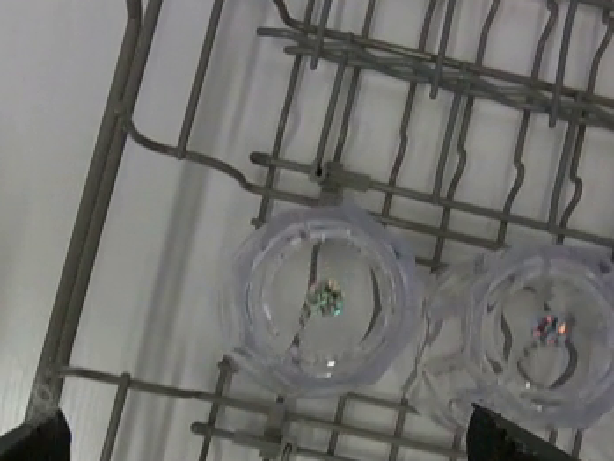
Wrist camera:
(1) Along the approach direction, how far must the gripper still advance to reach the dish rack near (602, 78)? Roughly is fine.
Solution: Around 0.24 metres.
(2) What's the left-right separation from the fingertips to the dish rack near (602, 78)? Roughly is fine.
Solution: Right: 0.17 metres.
